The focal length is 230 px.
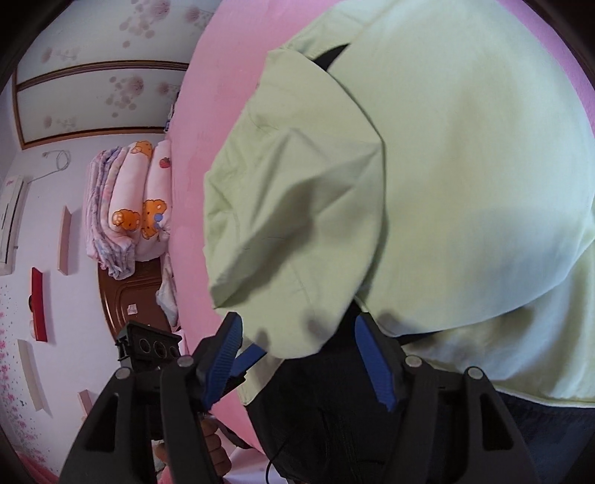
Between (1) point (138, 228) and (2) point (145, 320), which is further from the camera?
(2) point (145, 320)

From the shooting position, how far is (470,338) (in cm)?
9.7

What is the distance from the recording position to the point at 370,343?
9.4cm

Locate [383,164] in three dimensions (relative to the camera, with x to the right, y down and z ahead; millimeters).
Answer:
(56, -61, 135)

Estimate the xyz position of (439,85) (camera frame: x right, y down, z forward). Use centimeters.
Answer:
(8.7, -10.6, 9.1)

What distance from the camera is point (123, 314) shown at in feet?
3.250

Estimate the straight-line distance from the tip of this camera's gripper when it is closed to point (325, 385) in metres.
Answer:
0.119

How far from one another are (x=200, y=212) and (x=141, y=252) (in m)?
0.843

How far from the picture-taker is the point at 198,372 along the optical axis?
0.235ft

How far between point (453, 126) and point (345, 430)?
10.73 inches

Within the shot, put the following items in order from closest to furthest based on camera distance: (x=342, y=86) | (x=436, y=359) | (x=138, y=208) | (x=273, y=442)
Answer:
(x=436, y=359) → (x=342, y=86) → (x=273, y=442) → (x=138, y=208)

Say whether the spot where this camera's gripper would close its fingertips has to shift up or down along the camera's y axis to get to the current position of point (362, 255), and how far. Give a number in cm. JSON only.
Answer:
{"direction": "up", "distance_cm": 3.6}

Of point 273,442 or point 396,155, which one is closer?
point 396,155

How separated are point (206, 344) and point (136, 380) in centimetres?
3.7

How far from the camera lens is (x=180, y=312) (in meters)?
0.916

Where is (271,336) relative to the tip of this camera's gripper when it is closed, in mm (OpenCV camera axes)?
(-25, 32, 55)

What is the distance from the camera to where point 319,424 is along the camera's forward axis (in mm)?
211

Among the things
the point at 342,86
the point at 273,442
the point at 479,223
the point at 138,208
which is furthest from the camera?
the point at 138,208

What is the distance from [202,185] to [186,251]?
26.0 cm

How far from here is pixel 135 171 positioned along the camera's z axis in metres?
0.840

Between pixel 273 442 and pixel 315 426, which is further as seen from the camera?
pixel 273 442

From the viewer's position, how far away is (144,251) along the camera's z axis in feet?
3.443

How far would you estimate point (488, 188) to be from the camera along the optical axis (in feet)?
0.278

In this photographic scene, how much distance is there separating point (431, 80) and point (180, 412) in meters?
0.203

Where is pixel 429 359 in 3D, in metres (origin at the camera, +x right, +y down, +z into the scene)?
(0.083, 0.066, 0.117)

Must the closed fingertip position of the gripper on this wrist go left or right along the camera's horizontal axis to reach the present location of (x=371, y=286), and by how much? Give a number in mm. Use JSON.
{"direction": "right", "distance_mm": 50}

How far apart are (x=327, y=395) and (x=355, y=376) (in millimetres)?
51
